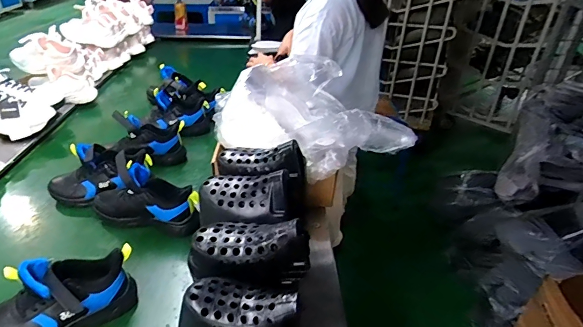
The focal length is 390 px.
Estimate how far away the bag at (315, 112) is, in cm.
90.3
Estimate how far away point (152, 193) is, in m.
0.794
